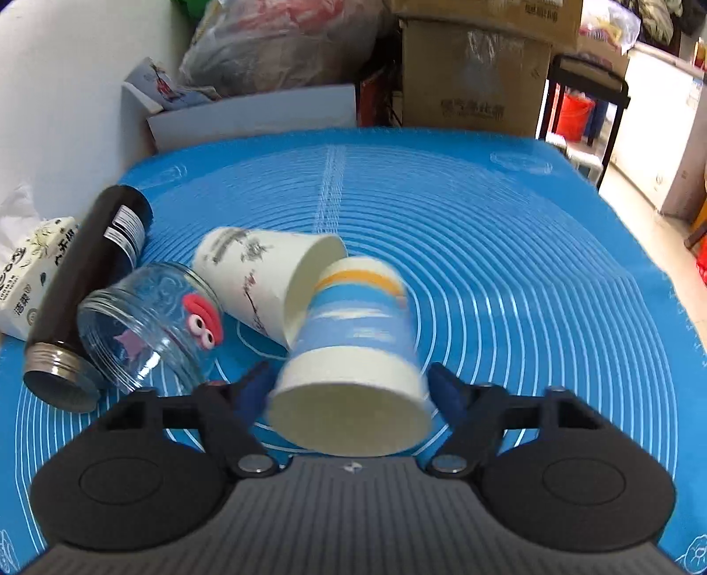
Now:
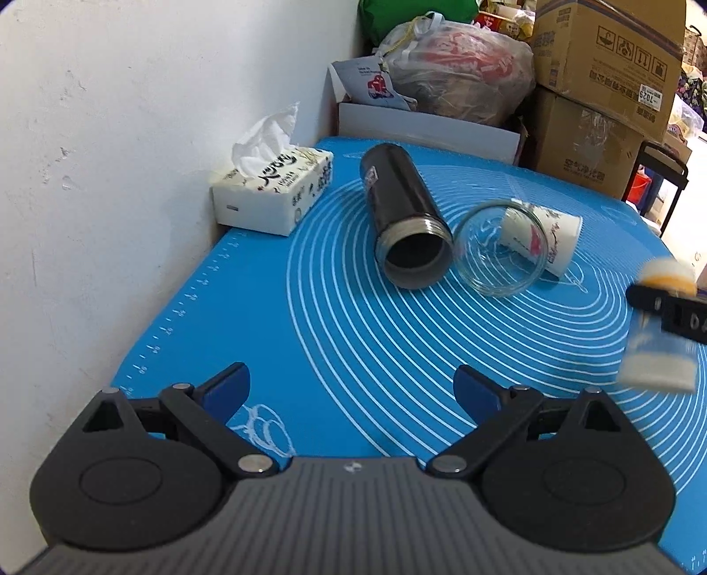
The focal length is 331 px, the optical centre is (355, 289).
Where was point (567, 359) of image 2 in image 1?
hidden
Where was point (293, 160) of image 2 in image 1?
[22, 255]
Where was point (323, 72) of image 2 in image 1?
[114, 95]
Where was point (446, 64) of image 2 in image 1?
[256, 28]
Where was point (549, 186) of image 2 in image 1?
[403, 146]
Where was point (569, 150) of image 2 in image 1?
[444, 86]
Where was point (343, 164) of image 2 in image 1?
hidden
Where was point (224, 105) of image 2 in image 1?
out of view
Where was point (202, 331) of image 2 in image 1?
out of view
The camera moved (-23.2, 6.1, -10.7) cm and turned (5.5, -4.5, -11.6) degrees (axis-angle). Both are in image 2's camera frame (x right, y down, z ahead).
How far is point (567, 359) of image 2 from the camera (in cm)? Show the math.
Match in image 1: hidden, so can't triangulate
Depth by eye ~ 22.3 cm
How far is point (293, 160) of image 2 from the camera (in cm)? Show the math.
Match in image 1: (22, 255)
Lens distortion: too large to triangulate
Depth by eye ~ 33.2 cm
